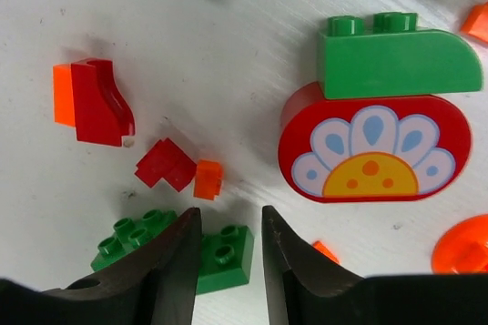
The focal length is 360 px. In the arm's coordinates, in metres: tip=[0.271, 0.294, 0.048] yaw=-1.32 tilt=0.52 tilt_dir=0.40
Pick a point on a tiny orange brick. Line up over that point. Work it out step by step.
Tiny orange brick: pixel (208, 178)
Spot straight below the gripper: (236, 194)
Gap right in the image: about -0.011 m
Gap up in the image: about 0.010 m
Image right, in the arm's axes = (cos(yaw), sin(yaw)) = (cos(-1.32), sin(-1.32)) = (0.248, -0.969)
Image up, in the arm's axes = (-sin(yaw), cos(yaw)) = (0.969, 0.248)
Move = gap right * image right + gap up * image up = -0.011 * (0.248, -0.969) + 0.010 * (0.969, 0.248) = (0.007, 0.013) m
New position = tip + move = (0.271, 0.294) + (0.007, 0.013) = (0.278, 0.307) m
Distance to move = sqrt(0.007^2 + 0.013^2) = 0.015 m
Lined up already (within 0.02 m)? 0.015 < 0.02, so yes
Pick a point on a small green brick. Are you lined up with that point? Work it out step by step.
Small green brick: pixel (228, 257)
Spot straight below the gripper: (236, 194)
Gap right in the image: about -0.002 m
Gap up in the image: about -0.018 m
Image right, in the arm's axes = (cos(yaw), sin(yaw)) = (cos(-1.32), sin(-1.32)) = (0.248, -0.969)
Image up, in the arm's axes = (-sin(yaw), cos(yaw)) = (0.969, 0.248)
Move = gap right * image right + gap up * image up = -0.002 * (0.248, -0.969) + (-0.018) * (0.969, 0.248) = (-0.018, -0.003) m
New position = tip + move = (0.271, 0.294) + (-0.018, -0.003) = (0.253, 0.291) m
Distance to move = sqrt((-0.018)^2 + (-0.003)^2) = 0.018 m
Lined up (within 0.02 m)? 0.018 < 0.02, so yes
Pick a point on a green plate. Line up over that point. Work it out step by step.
Green plate: pixel (131, 233)
Spot straight below the gripper: (236, 194)
Gap right in the image: about -0.045 m
Gap up in the image: about -0.012 m
Image right, in the arm's axes = (cos(yaw), sin(yaw)) = (cos(-1.32), sin(-1.32)) = (0.248, -0.969)
Image up, in the arm's axes = (-sin(yaw), cos(yaw)) = (0.969, 0.248)
Move = gap right * image right + gap up * image up = -0.045 * (0.248, -0.969) + (-0.012) * (0.969, 0.248) = (-0.023, 0.041) m
New position = tip + move = (0.271, 0.294) + (-0.023, 0.041) = (0.248, 0.335) m
Distance to move = sqrt((-0.023)^2 + 0.041^2) = 0.047 m
Lined up already (within 0.02 m)? 0.047 >= 0.02, so no
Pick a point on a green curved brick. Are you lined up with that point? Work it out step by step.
Green curved brick: pixel (397, 58)
Spot straight below the gripper: (236, 194)
Gap right in the image: about 0.054 m
Gap up in the image: about 0.063 m
Image right, in the arm's axes = (cos(yaw), sin(yaw)) = (cos(-1.32), sin(-1.32)) = (0.248, -0.969)
Image up, in the arm's axes = (-sin(yaw), cos(yaw)) = (0.969, 0.248)
Move = gap right * image right + gap up * image up = 0.054 * (0.248, -0.969) + 0.063 * (0.969, 0.248) = (0.074, -0.037) m
New position = tip + move = (0.271, 0.294) + (0.074, -0.037) = (0.345, 0.257) m
Distance to move = sqrt(0.074^2 + (-0.037)^2) = 0.083 m
Lined up (within 0.02 m)? 0.083 >= 0.02, so no
